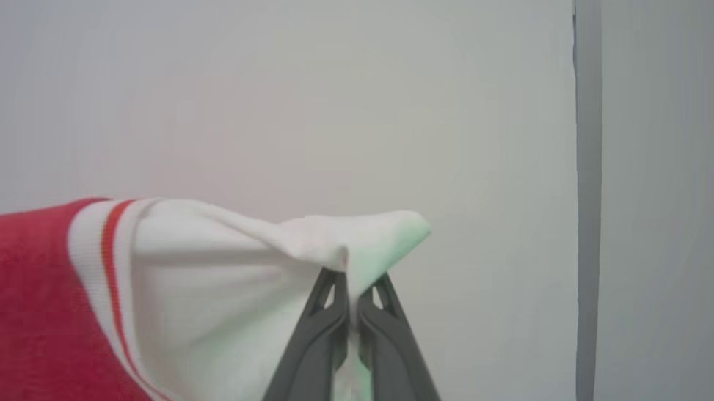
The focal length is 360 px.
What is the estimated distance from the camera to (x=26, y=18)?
0.263 m

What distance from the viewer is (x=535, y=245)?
32.8 centimetres

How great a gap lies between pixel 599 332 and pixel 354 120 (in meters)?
0.295

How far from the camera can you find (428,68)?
29.7cm

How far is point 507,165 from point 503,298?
11.8 centimetres

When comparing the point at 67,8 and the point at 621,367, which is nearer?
the point at 67,8

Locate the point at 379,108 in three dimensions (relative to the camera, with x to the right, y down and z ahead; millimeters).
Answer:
(19, -76, 299)

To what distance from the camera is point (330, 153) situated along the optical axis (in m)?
0.301

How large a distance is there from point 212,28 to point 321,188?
151mm

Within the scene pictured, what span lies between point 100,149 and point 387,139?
0.233m

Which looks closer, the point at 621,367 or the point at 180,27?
the point at 180,27

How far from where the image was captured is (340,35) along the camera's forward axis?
28.7 cm

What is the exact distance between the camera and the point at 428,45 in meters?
0.294

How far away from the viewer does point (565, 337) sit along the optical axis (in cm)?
33.5

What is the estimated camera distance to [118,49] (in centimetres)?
27.4

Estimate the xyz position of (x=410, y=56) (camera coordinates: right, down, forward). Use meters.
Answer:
(0.043, -0.117, 0.294)

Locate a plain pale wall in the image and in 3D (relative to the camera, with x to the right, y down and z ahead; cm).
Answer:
(322, 81), at (-2.8, -9.6, 29.2)
